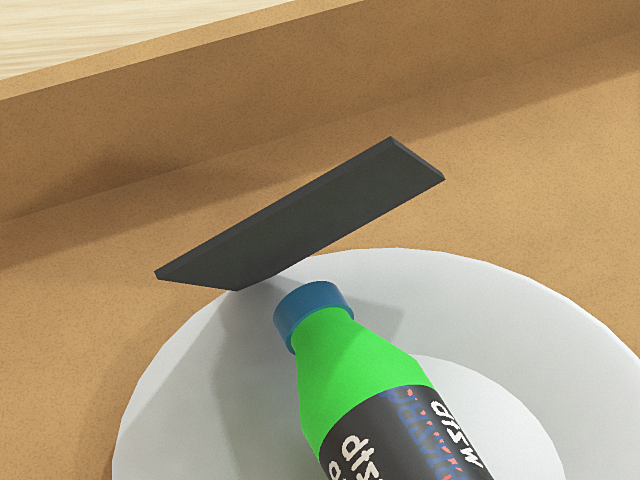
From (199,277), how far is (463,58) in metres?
0.225

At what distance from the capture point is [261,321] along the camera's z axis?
1.940ft

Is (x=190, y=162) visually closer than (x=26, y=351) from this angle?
No

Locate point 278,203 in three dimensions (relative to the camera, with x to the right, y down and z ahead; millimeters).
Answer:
(-15, -13, 501)

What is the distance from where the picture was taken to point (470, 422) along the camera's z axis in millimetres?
571

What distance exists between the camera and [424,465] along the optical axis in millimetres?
488

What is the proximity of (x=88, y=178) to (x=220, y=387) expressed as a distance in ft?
0.434

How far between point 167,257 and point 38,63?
5.95 inches

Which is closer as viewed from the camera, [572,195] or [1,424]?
[1,424]

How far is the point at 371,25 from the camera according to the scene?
65.5cm

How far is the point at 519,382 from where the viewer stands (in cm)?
58.3

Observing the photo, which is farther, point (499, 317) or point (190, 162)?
point (190, 162)

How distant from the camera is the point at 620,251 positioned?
2.104 ft

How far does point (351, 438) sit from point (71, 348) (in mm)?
150

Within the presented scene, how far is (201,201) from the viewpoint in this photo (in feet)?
2.143

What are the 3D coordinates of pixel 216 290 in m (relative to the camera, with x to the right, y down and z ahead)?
(-0.045, 0.022, 0.618)

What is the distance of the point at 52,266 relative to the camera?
62.4 centimetres
